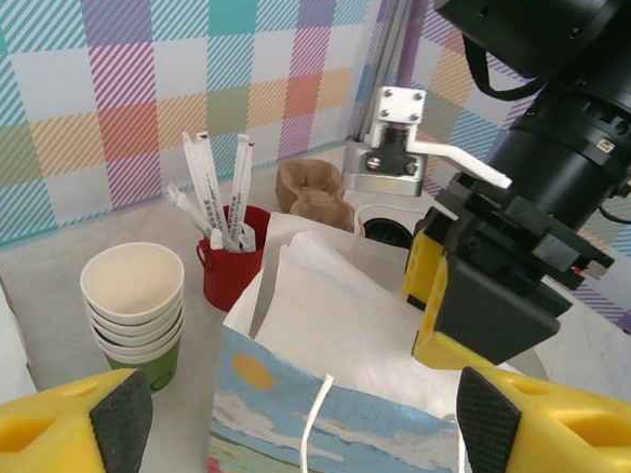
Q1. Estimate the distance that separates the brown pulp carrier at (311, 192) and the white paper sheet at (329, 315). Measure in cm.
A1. 41.8 centimeters

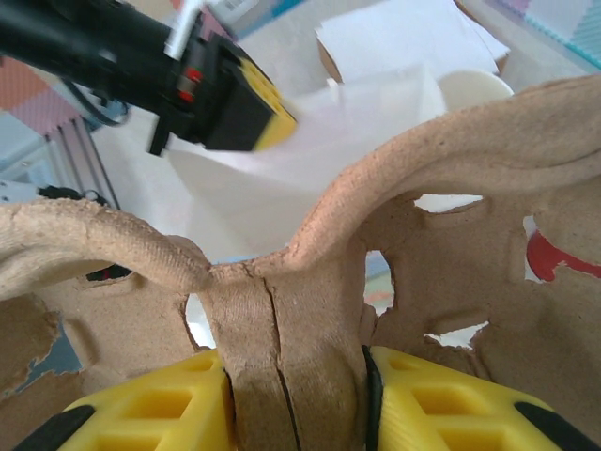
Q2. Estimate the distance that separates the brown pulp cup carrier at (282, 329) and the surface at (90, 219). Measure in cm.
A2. 4.1 centimeters

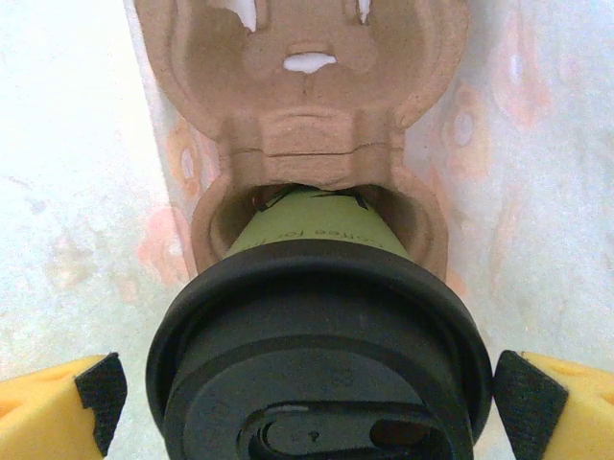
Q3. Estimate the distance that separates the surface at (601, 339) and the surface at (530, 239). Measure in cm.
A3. 8.8 centimeters

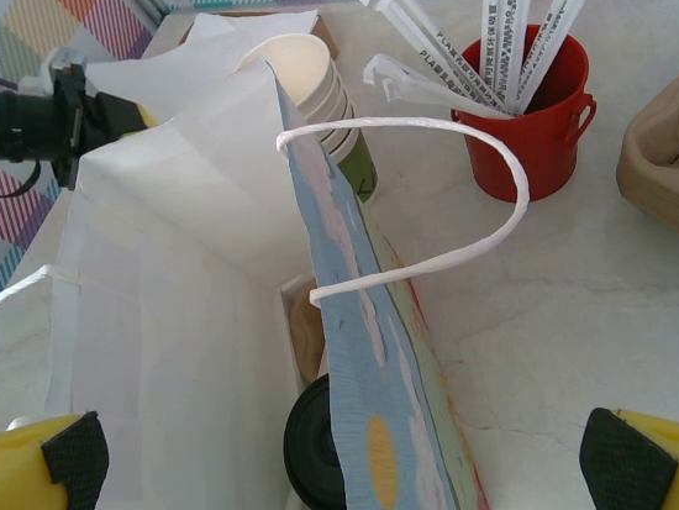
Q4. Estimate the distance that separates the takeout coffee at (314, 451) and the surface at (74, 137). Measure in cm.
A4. 33.0 centimeters

